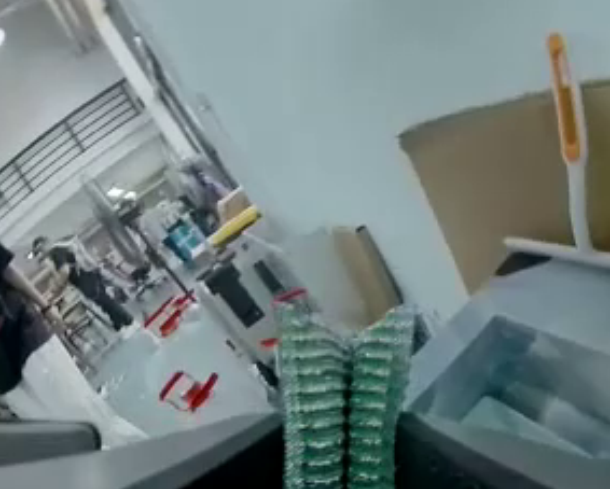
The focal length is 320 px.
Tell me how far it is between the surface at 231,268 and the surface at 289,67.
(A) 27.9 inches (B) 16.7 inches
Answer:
A
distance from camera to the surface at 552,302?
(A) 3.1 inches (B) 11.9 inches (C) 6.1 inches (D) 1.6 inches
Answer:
B
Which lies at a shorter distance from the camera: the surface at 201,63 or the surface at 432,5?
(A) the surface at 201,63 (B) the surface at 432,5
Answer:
B
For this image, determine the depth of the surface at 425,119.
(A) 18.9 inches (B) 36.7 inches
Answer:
A
